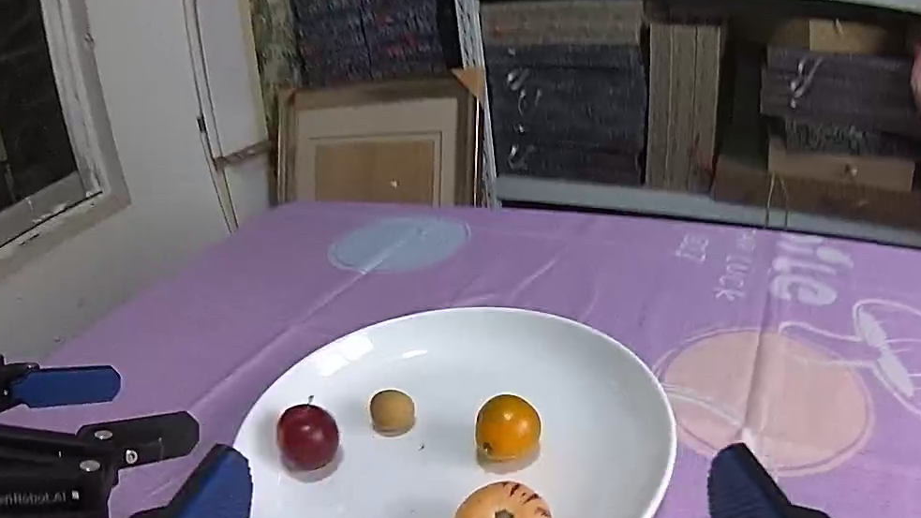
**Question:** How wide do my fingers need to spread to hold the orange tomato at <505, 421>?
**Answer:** 3.7 centimetres

